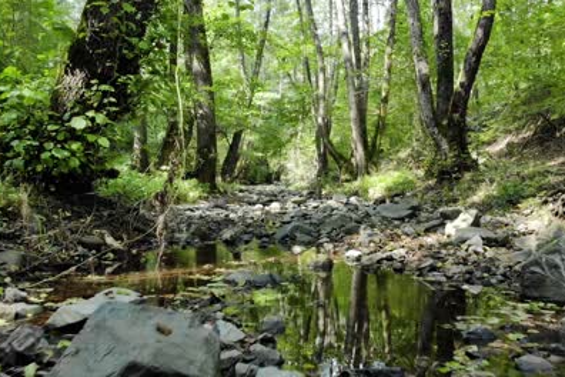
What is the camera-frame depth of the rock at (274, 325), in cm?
316.2
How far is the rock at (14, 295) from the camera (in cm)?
332.6
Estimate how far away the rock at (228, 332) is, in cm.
284.8
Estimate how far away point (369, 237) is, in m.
6.531
